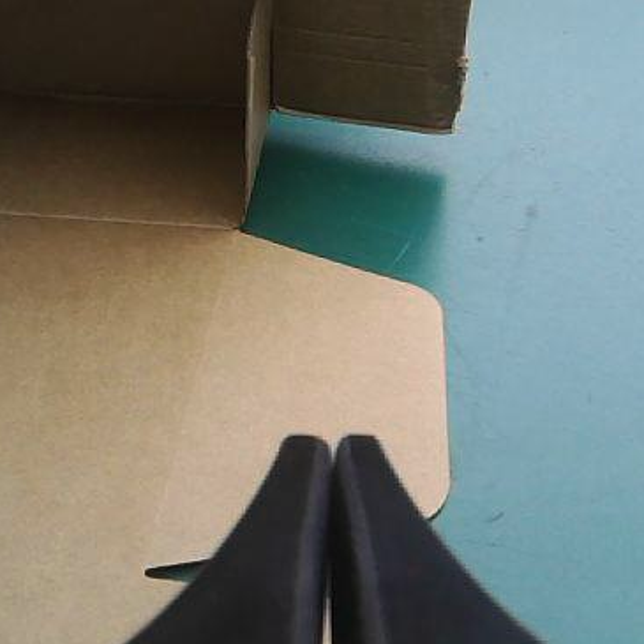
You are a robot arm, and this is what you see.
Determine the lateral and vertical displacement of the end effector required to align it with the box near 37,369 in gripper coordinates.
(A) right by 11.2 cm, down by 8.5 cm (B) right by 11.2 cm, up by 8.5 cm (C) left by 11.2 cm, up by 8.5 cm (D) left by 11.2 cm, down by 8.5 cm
D
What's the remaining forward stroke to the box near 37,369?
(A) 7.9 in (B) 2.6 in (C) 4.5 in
A
